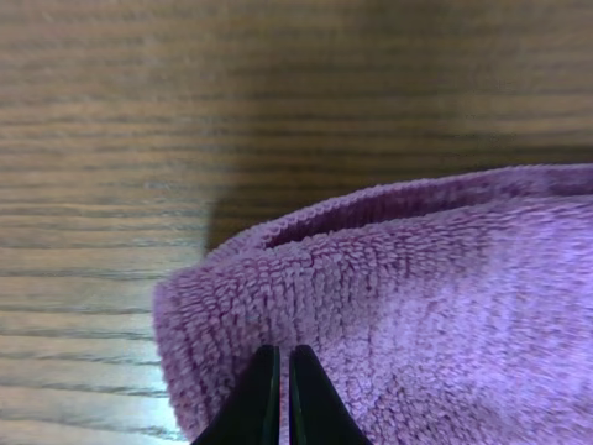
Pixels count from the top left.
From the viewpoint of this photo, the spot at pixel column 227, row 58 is 0.13 m away.
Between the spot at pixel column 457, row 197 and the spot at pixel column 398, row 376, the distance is 0.05 m.
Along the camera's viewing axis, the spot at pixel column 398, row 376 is 0.12 m out.
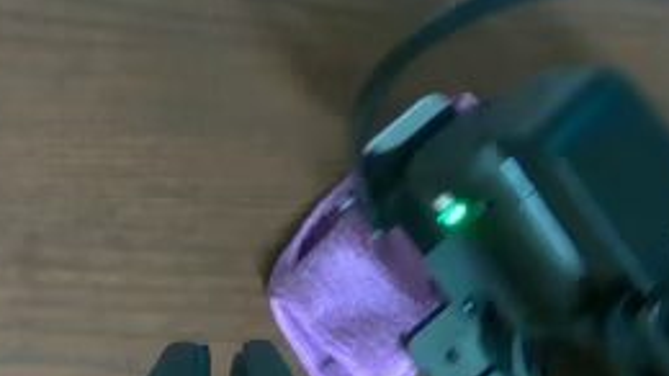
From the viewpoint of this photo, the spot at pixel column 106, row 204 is 0.45 m away.
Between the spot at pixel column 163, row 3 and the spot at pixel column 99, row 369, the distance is 0.21 m.
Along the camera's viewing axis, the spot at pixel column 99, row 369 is 0.44 m out.
